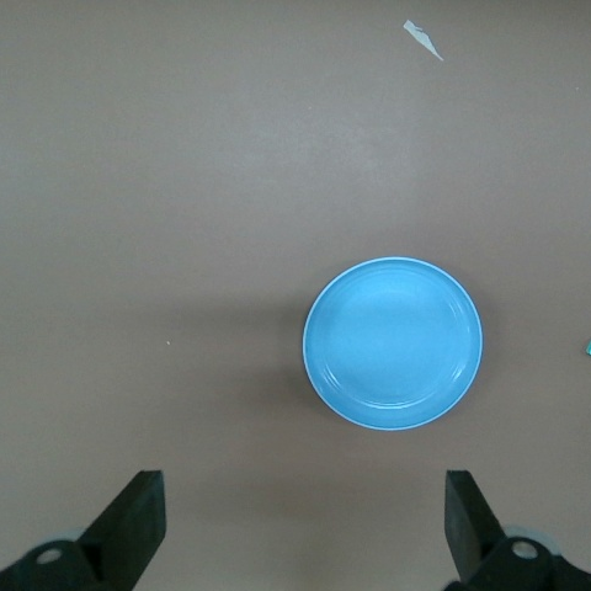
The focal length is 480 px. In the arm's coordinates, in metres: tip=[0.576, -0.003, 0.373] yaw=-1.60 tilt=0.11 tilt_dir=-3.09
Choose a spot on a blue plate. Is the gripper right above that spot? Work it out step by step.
Blue plate: pixel (394, 333)
Spot straight below the gripper: (323, 292)
Error right in the image: about 0.079 m
Error up in the image: about -0.051 m
Image right, in the arm's axes = (cos(yaw), sin(yaw)) = (cos(-1.60), sin(-1.60)) = (-0.029, -1.000)
Image up, in the arm's axes = (-sin(yaw), cos(yaw)) = (1.000, -0.029)
Move = error right * image right + error up * image up = 0.079 * (-0.029, -1.000) + (-0.051) * (1.000, -0.029) = (-0.053, -0.078) m
New position = tip + move = (0.576, -0.003) + (-0.053, -0.078) = (0.523, -0.081) m
Length of the move = sqrt((-0.053)^2 + (-0.078)^2) = 0.094 m
Lined up (within 0.02 m)? 0.094 >= 0.02, so no
